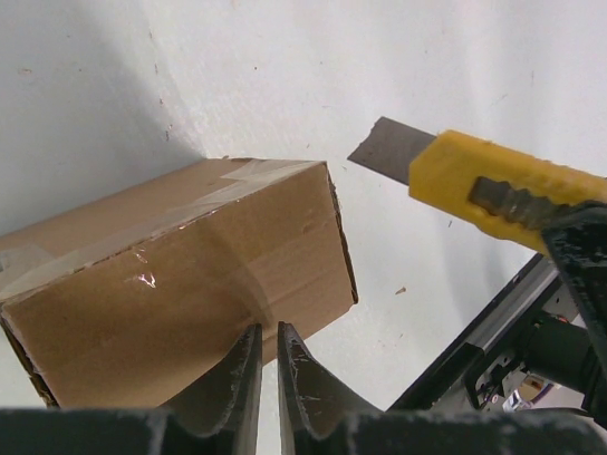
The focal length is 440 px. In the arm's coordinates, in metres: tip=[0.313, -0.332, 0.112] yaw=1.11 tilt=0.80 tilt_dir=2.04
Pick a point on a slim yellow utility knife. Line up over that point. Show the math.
Slim yellow utility knife: at (506, 190)
Spot straight below the gripper: (261, 320)
Offset right in the image ~ 0.039 m
Offset up in the image ~ 0.046 m
Image right, in the arm's axes = (cos(yaw), sin(yaw)) = (cos(1.11), sin(1.11)) = (0.445, 0.896)
Image up, in the arm's axes = (-sin(yaw), cos(yaw)) = (-0.896, 0.445)
Move = offset right * image right + offset up * image up = 0.039 * (0.445, 0.896) + 0.046 * (-0.896, 0.445) = (-0.024, 0.055) m
New position = tip + move = (0.313, -0.332) + (-0.024, 0.055) = (0.289, -0.277) m
Distance to move = sqrt((-0.024)**2 + 0.055**2) = 0.060 m
Lined up before moving (within 0.02 m)? 0.060 >= 0.02, so no
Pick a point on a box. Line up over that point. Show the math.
Box: at (124, 294)
Spot straight below the gripper: (261, 320)
Offset right in the image ~ -0.046 m
Offset up in the image ~ 0.018 m
Image right, in the arm's axes = (cos(yaw), sin(yaw)) = (cos(1.11), sin(1.11)) = (0.445, 0.896)
Image up, in the arm's axes = (-sin(yaw), cos(yaw)) = (-0.896, 0.445)
Move = offset right * image right + offset up * image up = -0.046 * (0.445, 0.896) + 0.018 * (-0.896, 0.445) = (-0.037, -0.033) m
New position = tip + move = (0.313, -0.332) + (-0.037, -0.033) = (0.276, -0.365) m
Distance to move = sqrt((-0.037)**2 + (-0.033)**2) = 0.050 m
Lined up before moving (within 0.02 m)? 0.050 >= 0.02, so no
